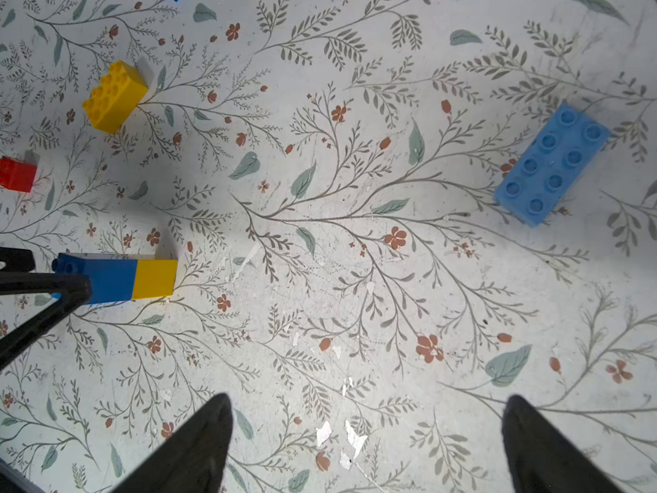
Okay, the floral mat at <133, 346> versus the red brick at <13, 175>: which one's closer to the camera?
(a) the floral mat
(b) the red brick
(a)
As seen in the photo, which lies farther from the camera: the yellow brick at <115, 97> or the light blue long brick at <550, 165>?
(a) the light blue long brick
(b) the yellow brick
(b)
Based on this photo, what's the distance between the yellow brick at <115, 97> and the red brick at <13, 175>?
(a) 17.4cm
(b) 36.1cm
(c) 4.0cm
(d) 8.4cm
(a)
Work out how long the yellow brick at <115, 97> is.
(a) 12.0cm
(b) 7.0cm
(b)
